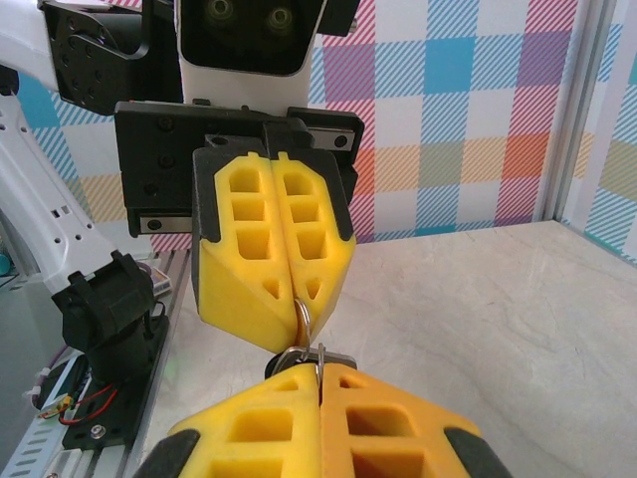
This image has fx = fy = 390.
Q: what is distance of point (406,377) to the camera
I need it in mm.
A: ~441 millimeters
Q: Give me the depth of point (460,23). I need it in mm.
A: ~644 millimeters
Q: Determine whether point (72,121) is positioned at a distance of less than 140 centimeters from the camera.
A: yes
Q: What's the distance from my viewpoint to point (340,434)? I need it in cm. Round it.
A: ~6 centimeters
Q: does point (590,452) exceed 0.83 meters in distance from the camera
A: no
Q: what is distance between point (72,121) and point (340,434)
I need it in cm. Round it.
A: ~73 centimeters
